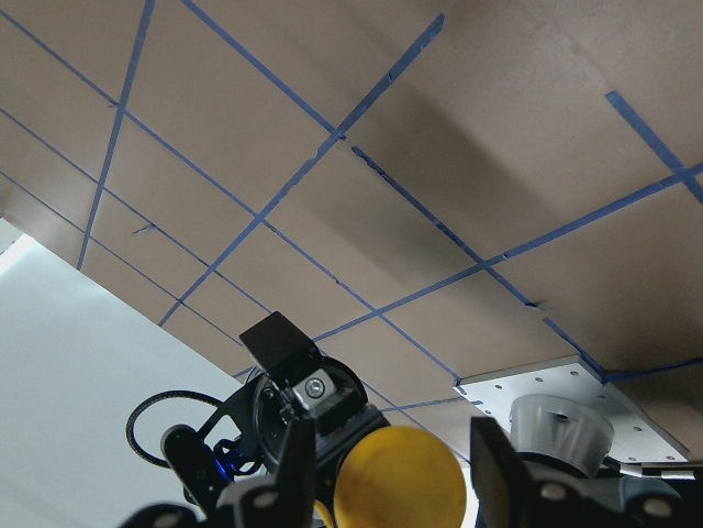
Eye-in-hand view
**Which is closer to where the photo was taken from, the spot at pixel 252,18 or the spot at pixel 334,393?**
The spot at pixel 334,393

**Which is closer to where the photo was taken from, the spot at pixel 508,222 or the spot at pixel 528,90?**
The spot at pixel 528,90

**Which is closer to where the photo was taken from, the spot at pixel 618,290 or the spot at pixel 492,311?**
The spot at pixel 618,290

**Where along the depth axis is the spot at pixel 76,32, counting from the camera?**
62.6 centimeters

